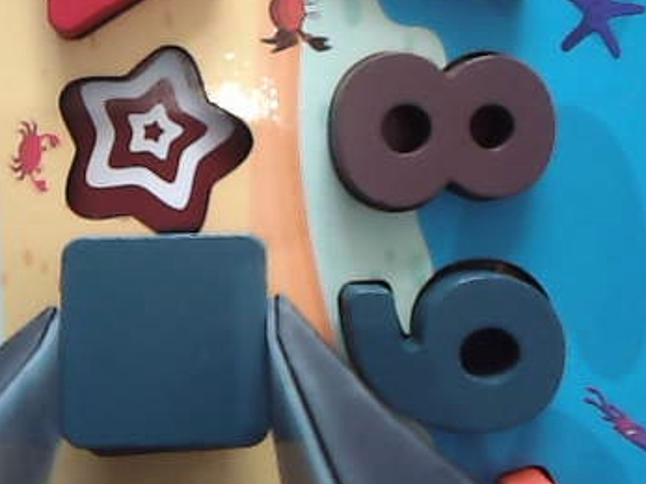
- the cube real width: 28 millimeters.
- measured depth of the cube: 114 millimeters.
